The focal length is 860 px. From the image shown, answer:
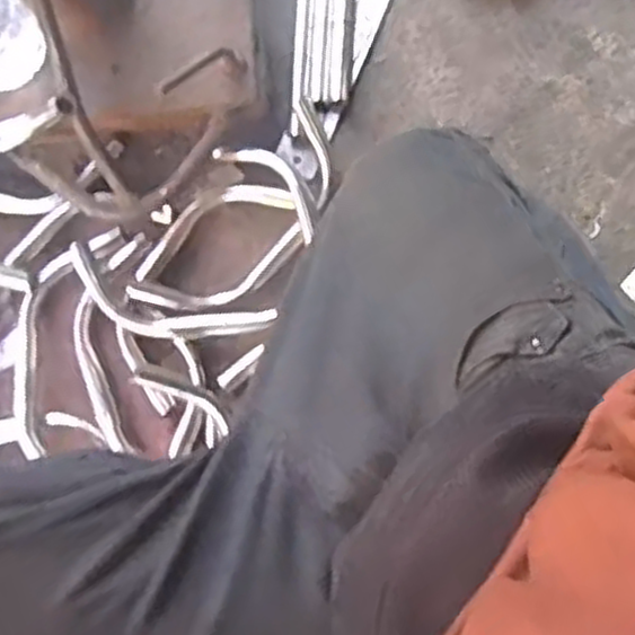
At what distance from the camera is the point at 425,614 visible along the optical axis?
443 millimetres

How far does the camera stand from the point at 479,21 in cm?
80.9

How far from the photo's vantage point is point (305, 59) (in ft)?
2.65

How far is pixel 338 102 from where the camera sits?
79.8cm

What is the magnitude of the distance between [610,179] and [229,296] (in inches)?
14.44

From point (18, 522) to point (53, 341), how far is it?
1.064ft

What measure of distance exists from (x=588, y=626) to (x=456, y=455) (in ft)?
0.47

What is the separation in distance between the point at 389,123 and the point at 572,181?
185 mm

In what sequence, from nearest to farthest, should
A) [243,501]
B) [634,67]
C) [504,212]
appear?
1. [243,501]
2. [504,212]
3. [634,67]

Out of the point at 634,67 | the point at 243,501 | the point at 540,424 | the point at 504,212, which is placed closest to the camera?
the point at 540,424

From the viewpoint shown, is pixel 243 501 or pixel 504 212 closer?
pixel 243 501

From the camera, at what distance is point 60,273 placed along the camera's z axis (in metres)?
0.82

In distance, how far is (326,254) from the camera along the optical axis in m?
0.65

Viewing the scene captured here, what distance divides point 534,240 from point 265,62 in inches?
13.40

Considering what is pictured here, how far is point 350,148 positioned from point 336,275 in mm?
220

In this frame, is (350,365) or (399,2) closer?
(350,365)

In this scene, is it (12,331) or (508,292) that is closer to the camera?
(508,292)

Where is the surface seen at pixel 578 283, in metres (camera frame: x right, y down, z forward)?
(0.187, -0.023, 0.601)

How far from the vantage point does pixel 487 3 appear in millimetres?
810

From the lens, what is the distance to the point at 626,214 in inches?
30.40

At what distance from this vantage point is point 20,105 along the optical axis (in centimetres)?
76.8

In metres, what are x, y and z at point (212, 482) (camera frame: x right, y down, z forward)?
(-0.059, 0.095, 0.554)

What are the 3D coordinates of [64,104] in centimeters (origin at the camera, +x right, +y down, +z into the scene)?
(-20.5, -17.8, 72.5)
